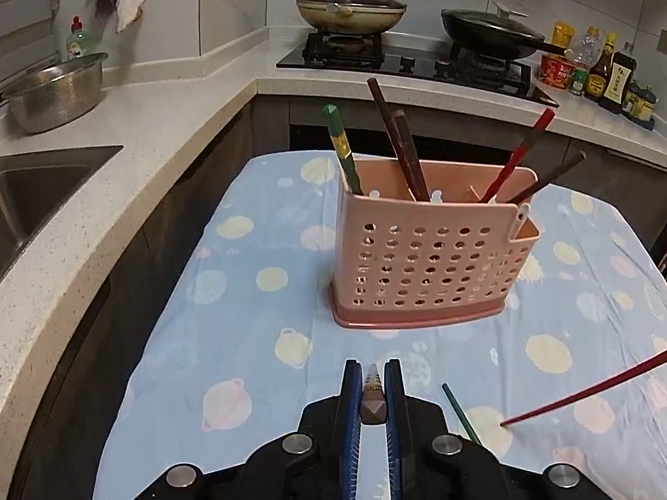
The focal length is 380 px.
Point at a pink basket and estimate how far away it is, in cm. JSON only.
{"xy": [410, 265], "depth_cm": 31.1}
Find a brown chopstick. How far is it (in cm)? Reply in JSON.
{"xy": [561, 170], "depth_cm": 25.1}
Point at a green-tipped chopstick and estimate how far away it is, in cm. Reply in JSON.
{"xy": [332, 114], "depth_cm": 19.8}
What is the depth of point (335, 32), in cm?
91.3
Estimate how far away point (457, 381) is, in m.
0.325
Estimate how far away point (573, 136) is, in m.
0.825
